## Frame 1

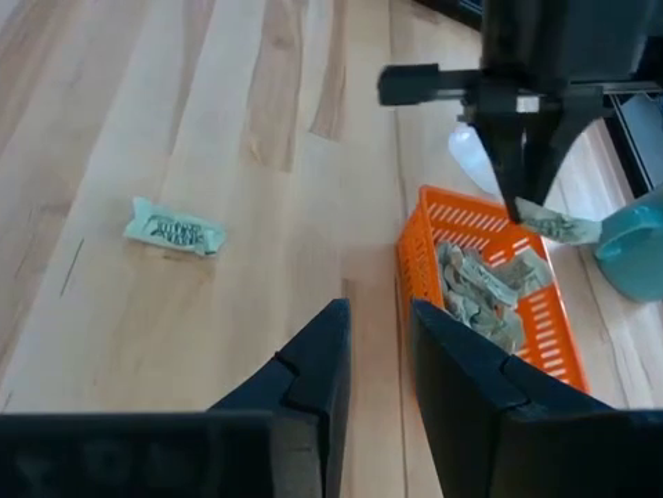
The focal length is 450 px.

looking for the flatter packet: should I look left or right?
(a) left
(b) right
(a)
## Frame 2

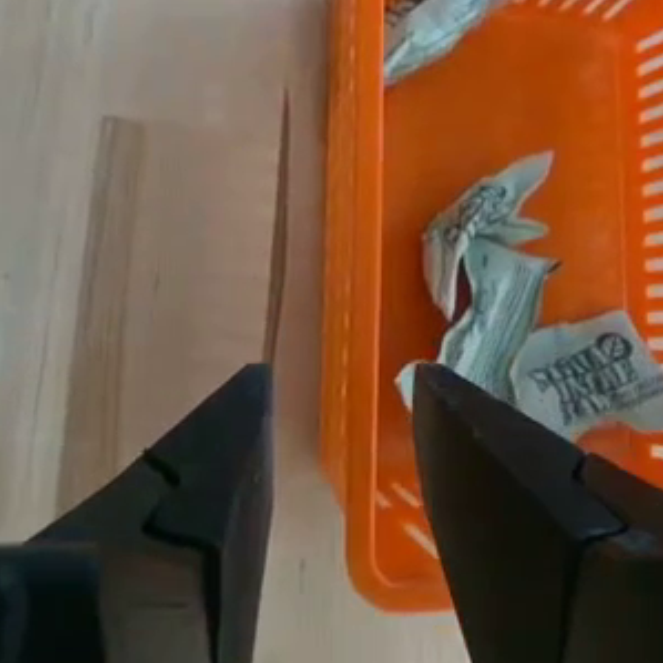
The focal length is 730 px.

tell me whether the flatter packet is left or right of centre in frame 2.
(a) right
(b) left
(a)
